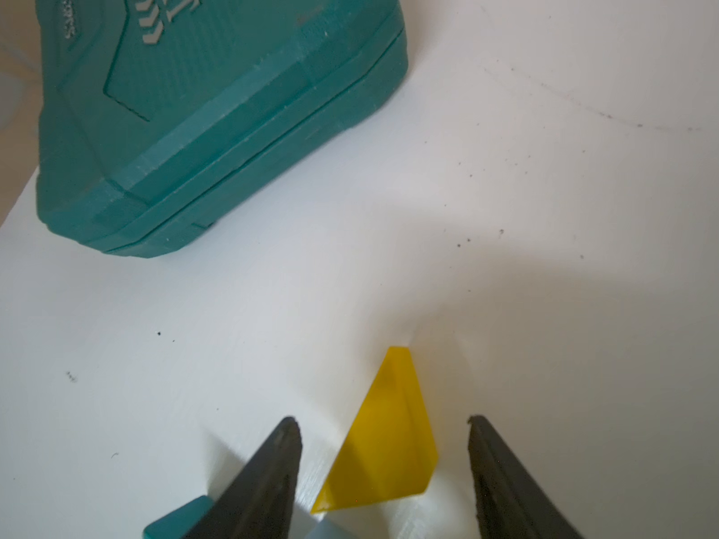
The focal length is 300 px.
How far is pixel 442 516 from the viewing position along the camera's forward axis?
0.112m

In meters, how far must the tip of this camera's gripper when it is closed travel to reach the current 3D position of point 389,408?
0.010

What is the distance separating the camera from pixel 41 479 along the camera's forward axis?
0.185 m

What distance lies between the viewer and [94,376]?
18.9 cm

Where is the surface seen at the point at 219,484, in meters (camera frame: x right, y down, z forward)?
(-0.064, 0.092, 0.146)

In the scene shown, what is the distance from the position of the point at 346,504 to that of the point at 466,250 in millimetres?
100

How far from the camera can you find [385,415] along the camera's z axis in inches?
4.07

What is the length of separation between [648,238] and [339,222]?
128mm

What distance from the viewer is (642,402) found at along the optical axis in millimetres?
97

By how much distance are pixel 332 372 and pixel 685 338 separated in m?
0.132

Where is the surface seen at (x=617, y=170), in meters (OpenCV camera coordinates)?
(0.105, -0.037, 0.115)

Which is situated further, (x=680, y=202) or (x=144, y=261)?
(x=144, y=261)

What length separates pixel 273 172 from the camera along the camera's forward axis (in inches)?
6.29

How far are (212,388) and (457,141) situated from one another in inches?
6.52

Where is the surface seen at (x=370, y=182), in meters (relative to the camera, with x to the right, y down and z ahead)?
(0.007, -0.041, 0.152)

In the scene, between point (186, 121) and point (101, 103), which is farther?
point (101, 103)

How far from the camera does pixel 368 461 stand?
0.337ft

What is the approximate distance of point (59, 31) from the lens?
184 mm

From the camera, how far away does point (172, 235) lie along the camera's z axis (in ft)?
0.535

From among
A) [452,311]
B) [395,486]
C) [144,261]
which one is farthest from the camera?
[144,261]

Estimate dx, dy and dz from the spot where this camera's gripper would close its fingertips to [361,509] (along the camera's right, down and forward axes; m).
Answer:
(-0.006, 0.040, 0.026)

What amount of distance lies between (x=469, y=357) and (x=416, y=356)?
2.1 centimetres

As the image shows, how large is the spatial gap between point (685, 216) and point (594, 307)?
0.046 metres

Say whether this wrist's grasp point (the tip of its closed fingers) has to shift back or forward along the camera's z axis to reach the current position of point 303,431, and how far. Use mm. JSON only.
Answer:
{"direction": "forward", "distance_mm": 41}

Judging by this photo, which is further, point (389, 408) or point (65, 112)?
point (65, 112)

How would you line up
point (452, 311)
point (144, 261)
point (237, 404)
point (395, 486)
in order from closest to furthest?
1. point (395, 486)
2. point (452, 311)
3. point (237, 404)
4. point (144, 261)

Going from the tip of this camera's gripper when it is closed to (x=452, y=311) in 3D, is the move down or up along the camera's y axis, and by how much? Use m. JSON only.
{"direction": "up", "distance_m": 0.033}
